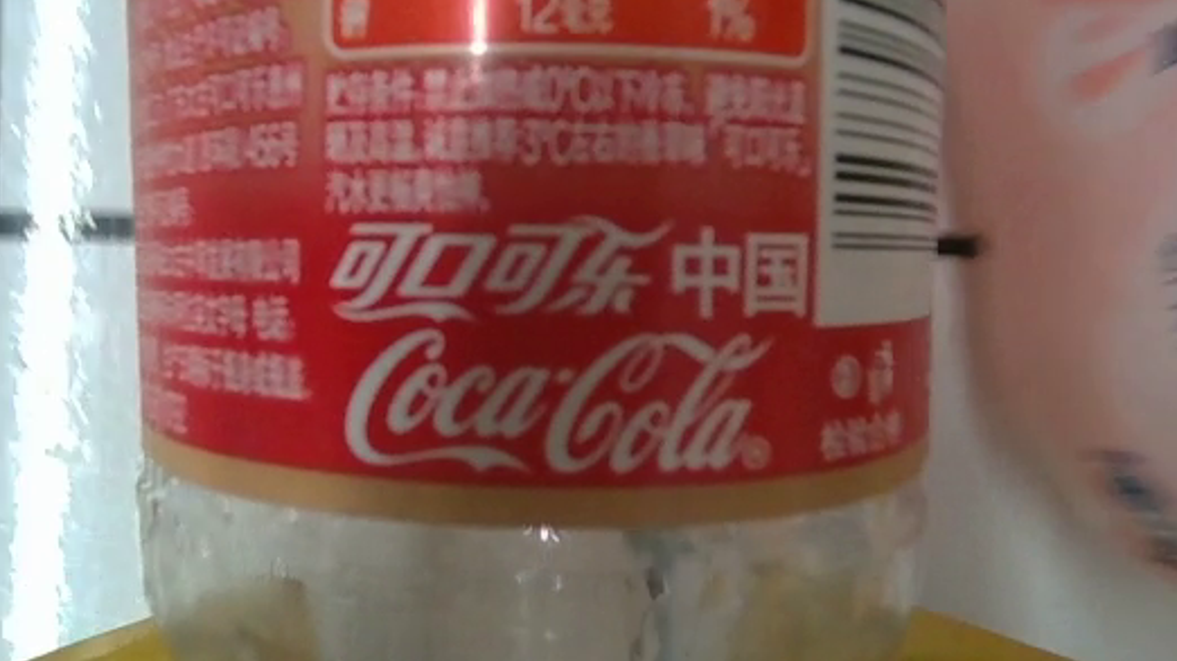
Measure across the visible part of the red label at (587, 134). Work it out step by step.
Physical size ≈ 6.1 cm
Opposite edges: (138, 134), (934, 134)
Size in the image = 934 − 138 = 796 px
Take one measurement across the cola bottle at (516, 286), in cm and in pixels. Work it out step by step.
Physical size ≈ 6.1 cm
Opposite edges: (140, 286), (930, 286)
Size in the image = 930 − 140 = 790 px
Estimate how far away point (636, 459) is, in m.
0.055
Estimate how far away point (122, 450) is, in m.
0.128
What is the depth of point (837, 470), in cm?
6.1
